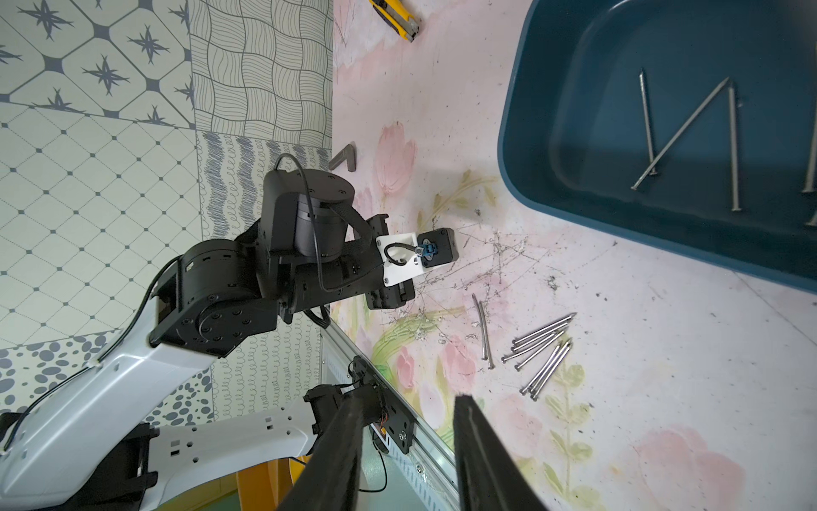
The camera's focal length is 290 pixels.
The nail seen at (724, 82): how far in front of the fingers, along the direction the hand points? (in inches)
5.5in
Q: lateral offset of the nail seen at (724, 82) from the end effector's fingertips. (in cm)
right 19.7cm
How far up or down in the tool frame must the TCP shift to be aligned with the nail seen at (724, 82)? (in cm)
up 9.5cm
